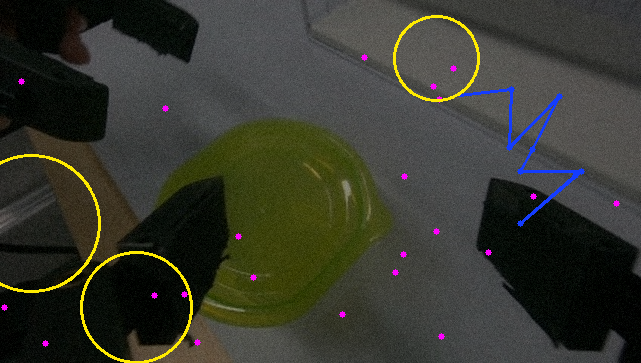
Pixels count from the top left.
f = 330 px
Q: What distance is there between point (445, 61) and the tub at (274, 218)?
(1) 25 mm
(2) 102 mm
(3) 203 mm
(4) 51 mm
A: (3) 203 mm
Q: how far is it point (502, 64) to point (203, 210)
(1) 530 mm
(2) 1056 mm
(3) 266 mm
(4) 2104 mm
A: (3) 266 mm
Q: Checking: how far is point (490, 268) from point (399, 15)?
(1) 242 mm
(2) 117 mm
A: (1) 242 mm
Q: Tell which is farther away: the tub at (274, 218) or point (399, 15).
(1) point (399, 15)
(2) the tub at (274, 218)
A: (1) point (399, 15)
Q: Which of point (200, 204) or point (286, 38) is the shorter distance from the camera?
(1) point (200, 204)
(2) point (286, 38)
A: (1) point (200, 204)
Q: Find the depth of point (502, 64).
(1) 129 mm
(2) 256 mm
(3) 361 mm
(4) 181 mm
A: (2) 256 mm
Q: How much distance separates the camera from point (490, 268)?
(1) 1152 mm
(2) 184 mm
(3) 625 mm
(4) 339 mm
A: (2) 184 mm
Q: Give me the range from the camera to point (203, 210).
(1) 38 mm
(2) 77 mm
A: (2) 77 mm
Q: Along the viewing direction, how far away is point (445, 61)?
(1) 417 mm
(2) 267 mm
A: (2) 267 mm
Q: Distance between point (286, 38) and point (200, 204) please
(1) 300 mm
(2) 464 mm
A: (1) 300 mm
